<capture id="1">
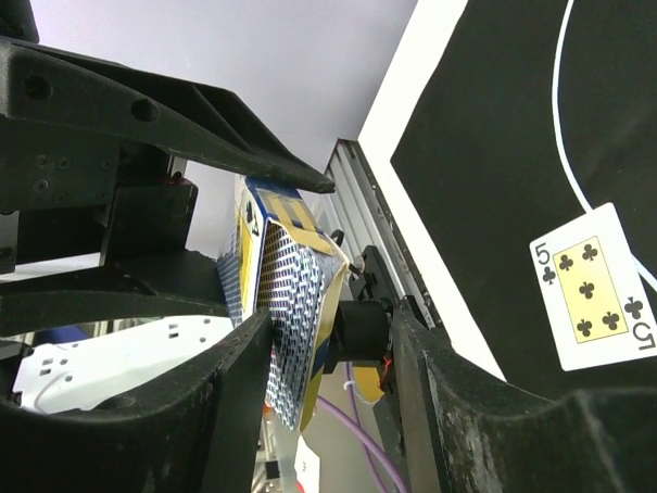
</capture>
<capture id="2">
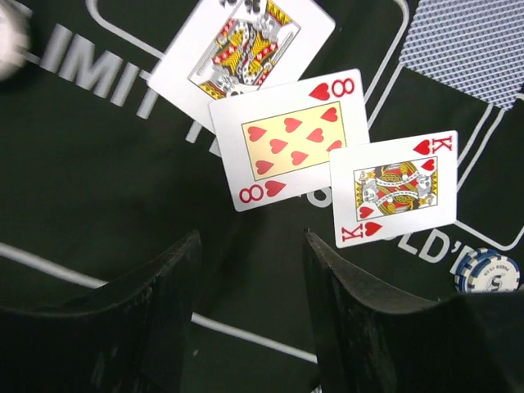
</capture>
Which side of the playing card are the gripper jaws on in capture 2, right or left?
left
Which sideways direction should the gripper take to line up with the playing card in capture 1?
right
